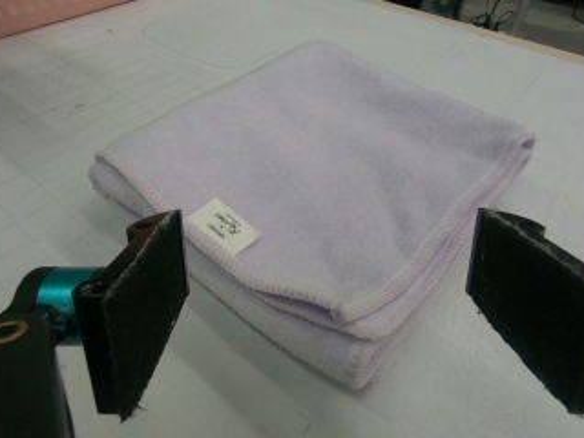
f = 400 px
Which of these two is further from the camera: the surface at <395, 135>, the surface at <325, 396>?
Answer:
That would be the surface at <395, 135>.
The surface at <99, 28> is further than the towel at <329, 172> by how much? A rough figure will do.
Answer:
Roughly 20 centimetres.
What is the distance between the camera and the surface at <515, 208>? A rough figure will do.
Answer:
It's about 24 centimetres away.
